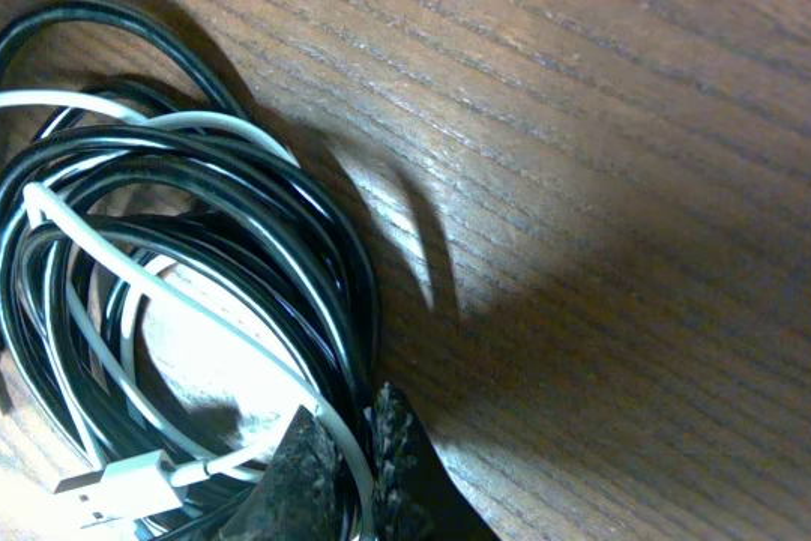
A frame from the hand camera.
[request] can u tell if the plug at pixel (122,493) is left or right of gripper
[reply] left
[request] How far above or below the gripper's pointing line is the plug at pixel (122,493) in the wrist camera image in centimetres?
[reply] 2.0 down
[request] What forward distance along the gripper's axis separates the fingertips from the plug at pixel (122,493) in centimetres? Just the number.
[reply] 0.6
